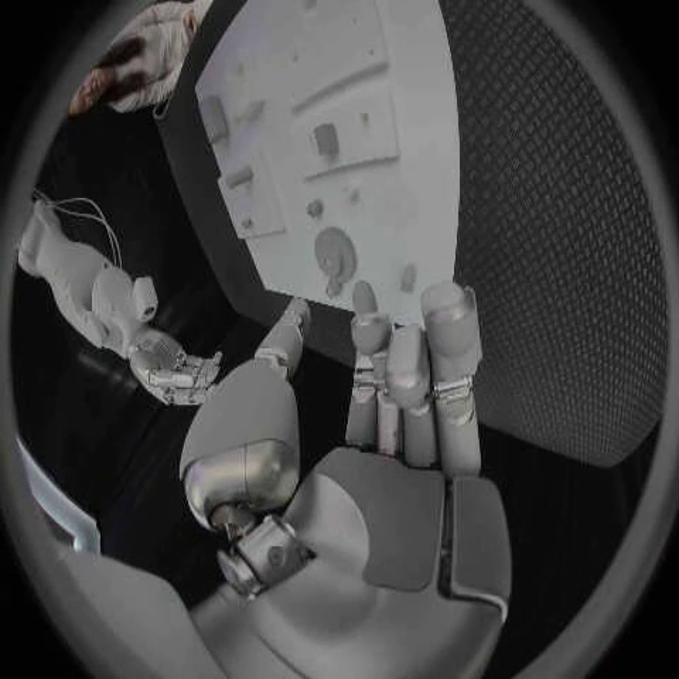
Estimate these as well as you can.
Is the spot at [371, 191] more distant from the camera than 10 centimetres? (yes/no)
yes
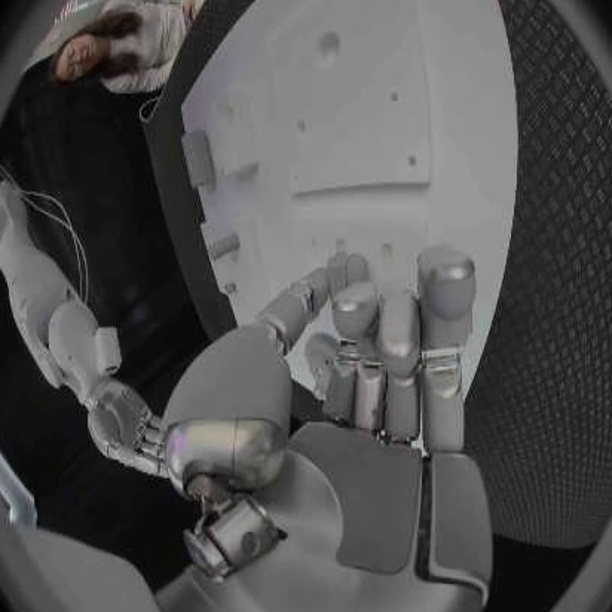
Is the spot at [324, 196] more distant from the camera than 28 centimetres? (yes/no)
no
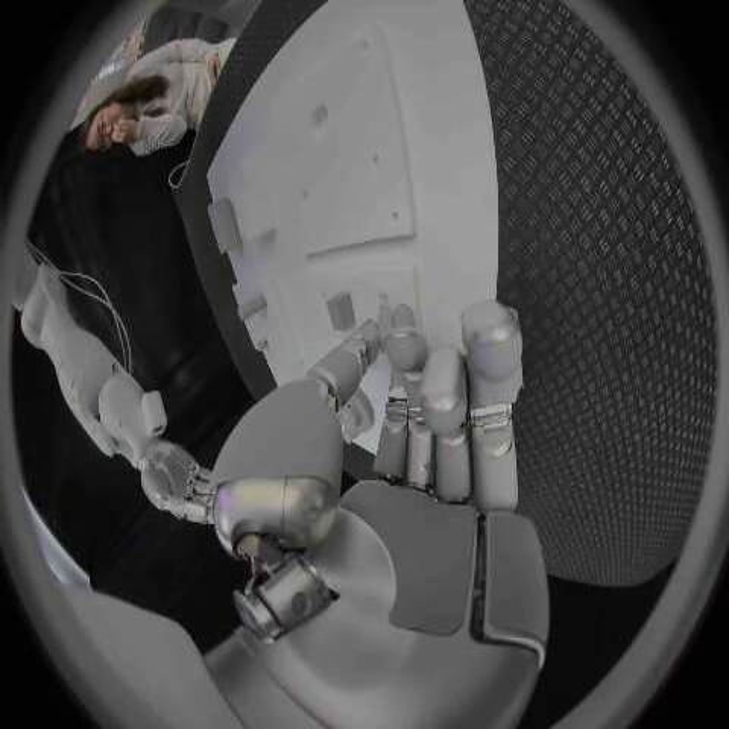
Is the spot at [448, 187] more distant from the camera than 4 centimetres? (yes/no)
yes
